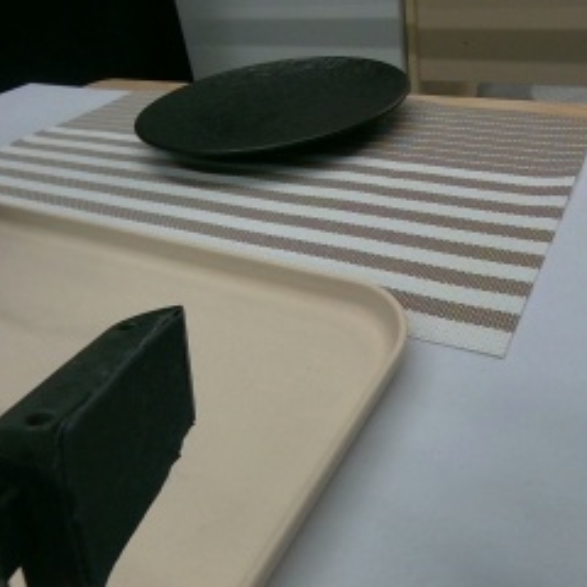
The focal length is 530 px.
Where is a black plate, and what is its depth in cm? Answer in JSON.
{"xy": [270, 106], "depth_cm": 42.9}
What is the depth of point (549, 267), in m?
0.24
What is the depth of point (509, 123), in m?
0.38
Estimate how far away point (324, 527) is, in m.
0.15
